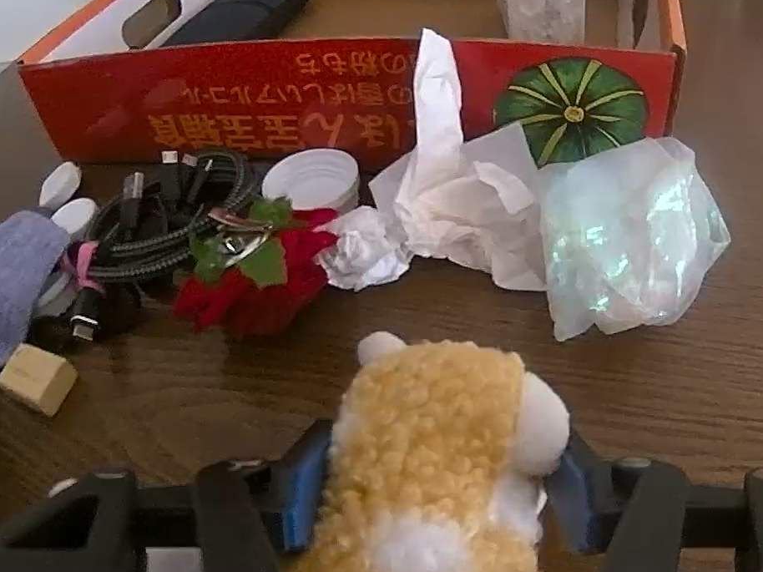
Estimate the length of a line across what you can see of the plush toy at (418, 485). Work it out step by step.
Actual size ~ 3.9 cm
Edges: (329, 474), (539, 502)
Size in pixels = sqrt((539 - 329)**2 + (502 - 474)**2) = 212 px
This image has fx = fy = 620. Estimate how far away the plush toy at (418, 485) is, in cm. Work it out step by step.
Distance from the camera = focal length * actual size / size in pixels = 620 * 3.9 / 212 = 11.4 cm
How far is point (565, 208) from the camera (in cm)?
18.0
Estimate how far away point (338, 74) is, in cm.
23.3
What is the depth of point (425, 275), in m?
0.234
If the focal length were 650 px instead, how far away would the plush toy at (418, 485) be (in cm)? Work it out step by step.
Distance from the camera = focal length * actual size / size in pixels = 650 * 3.9 / 212 = 12.0 cm
